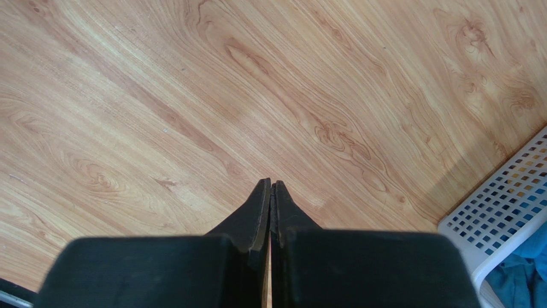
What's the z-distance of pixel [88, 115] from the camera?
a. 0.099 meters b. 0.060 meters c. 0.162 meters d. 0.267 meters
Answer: d
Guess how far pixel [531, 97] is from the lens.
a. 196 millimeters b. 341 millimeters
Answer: b
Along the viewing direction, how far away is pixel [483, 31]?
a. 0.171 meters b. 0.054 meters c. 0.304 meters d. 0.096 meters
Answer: c
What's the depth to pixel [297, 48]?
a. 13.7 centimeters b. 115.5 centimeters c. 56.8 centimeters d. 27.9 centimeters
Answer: d
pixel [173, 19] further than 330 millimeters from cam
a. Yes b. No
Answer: b
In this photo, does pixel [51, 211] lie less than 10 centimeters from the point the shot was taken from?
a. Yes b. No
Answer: b
